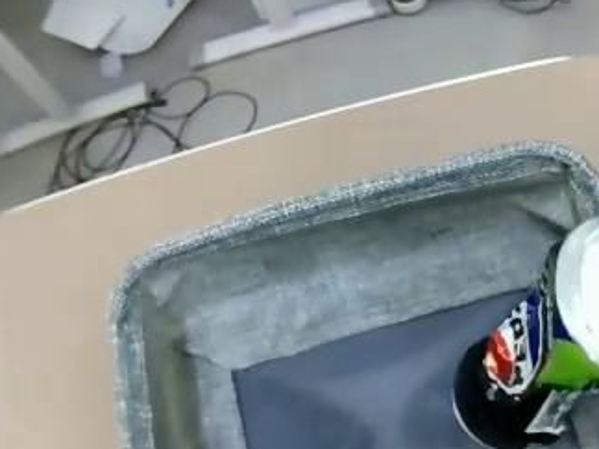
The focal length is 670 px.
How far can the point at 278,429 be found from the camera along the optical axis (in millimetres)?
324

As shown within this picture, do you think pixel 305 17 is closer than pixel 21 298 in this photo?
No

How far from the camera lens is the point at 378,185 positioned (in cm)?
28.1

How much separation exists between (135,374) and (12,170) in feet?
4.960

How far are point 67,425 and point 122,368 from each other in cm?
12.5

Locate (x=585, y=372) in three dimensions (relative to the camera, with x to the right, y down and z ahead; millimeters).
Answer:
(93, 47, 201)

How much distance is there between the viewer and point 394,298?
12.99 inches

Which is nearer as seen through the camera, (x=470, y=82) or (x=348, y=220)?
(x=348, y=220)

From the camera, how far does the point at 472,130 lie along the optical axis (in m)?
0.381

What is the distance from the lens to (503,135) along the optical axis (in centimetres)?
37.4

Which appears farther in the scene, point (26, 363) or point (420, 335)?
point (26, 363)

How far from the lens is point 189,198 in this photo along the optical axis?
1.342 feet

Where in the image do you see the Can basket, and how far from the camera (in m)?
[313,239], 0.312 m

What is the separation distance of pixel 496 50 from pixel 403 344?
1223mm

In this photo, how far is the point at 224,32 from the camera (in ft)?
5.316

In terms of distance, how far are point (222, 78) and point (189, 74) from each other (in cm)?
9.3

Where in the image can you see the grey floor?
[498, 45]

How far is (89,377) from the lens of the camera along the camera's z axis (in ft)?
1.233

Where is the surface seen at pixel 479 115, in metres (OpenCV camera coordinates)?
(0.105, -0.066, 0.384)

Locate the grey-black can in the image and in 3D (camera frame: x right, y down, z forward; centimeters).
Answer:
(588, 333), at (8.6, 3.1, 18.4)
